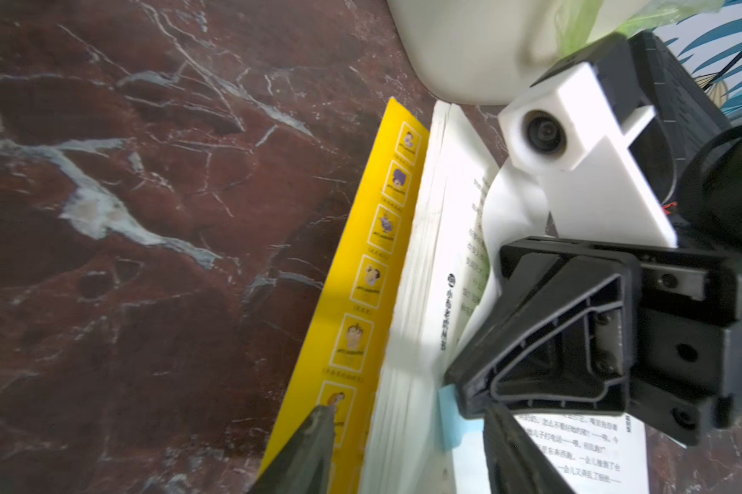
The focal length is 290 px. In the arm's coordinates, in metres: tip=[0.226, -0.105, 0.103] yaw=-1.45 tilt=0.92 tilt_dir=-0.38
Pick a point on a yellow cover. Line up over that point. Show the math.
Yellow cover: pixel (336, 374)
Going straight down, the gripper lands at: (390, 409)
Error right in the image ≈ -0.014 m
Error up in the image ≈ 0.010 m
Image right, in the arm's axes = (cos(yaw), sin(yaw)) = (cos(-1.45), sin(-1.45)) = (0.121, -0.993)
Image up, in the arm's axes = (-sin(yaw), cos(yaw)) = (0.993, 0.121)
Move = error right * image right + error up * image up = -0.014 * (0.121, -0.993) + 0.010 * (0.993, 0.121) = (0.008, 0.015) m
Target = tip + move = (0.226, -0.105) + (0.008, 0.015) = (0.234, -0.090) m
Distance to move = sqrt(0.008^2 + 0.015^2) = 0.017 m
Lined up to begin with (within 0.02 m)? 0.017 < 0.02, so yes
